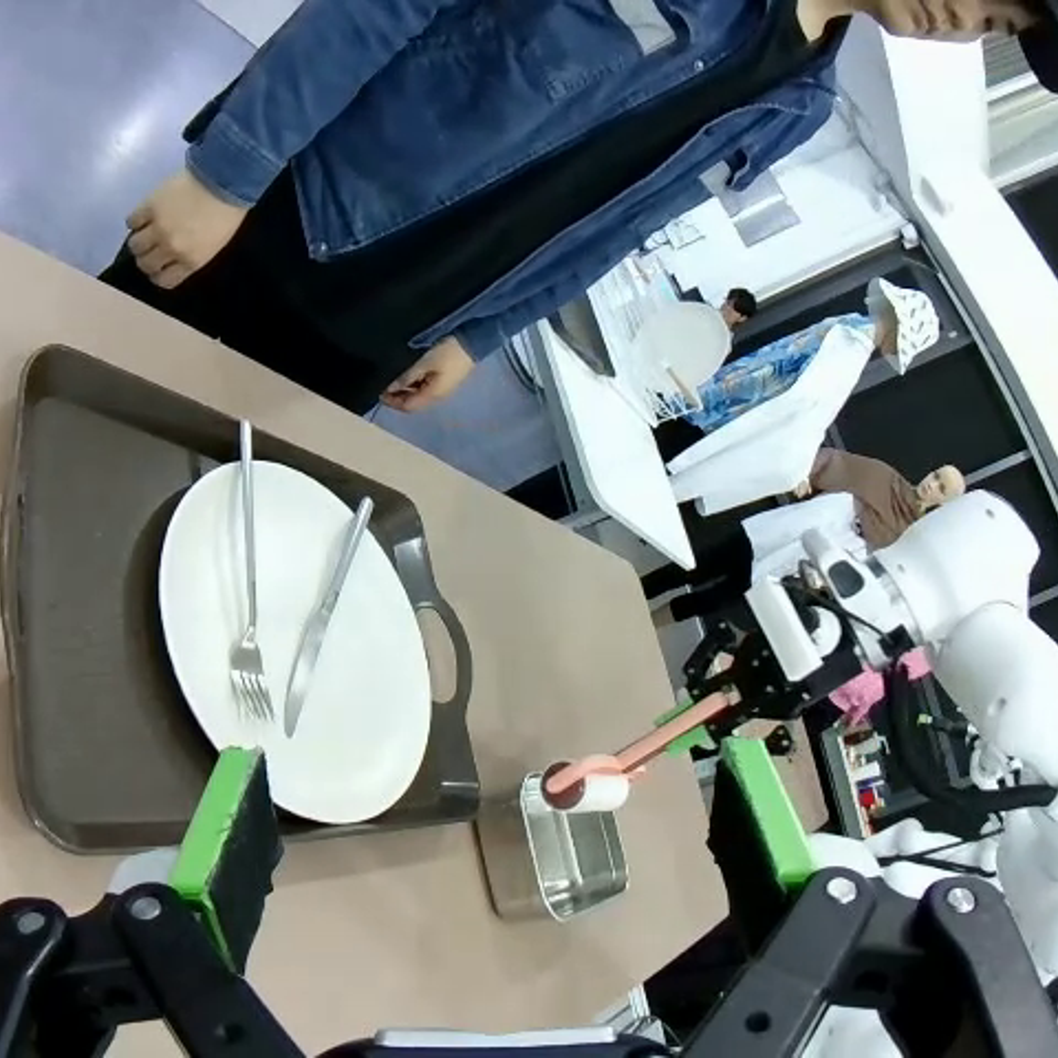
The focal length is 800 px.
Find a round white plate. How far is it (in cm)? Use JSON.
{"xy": [349, 759], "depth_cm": 52.4}
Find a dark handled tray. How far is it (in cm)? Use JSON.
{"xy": [115, 754], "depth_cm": 38.4}
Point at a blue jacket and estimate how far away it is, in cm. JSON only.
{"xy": [400, 104], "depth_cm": 58.1}
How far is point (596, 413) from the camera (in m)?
1.589
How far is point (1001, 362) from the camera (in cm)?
356.7
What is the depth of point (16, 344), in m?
0.416
